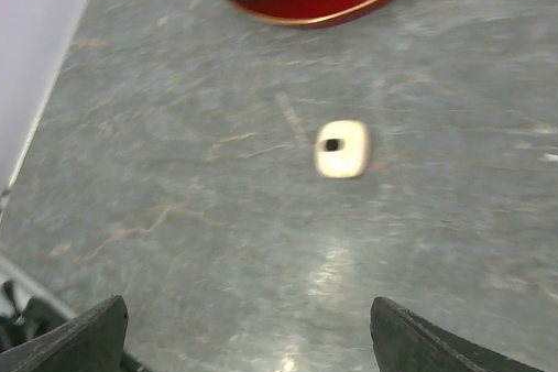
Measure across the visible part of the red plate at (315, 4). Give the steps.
True span ~ 15.3 cm
Edge pixels: (234, 4), (381, 4)
Apparent span = 381 - 234 = 147 px
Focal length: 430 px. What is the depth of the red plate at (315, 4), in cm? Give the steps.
Distance from the camera = focal length * true span / apparent span = 430 * 15.3 / 147 = 44.8 cm
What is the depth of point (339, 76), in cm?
42.2
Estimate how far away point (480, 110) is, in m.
0.364
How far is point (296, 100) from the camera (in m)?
0.439
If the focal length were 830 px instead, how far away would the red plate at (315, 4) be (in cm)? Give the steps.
Distance from the camera = focal length * true span / apparent span = 830 * 15.3 / 147 = 86.4 cm
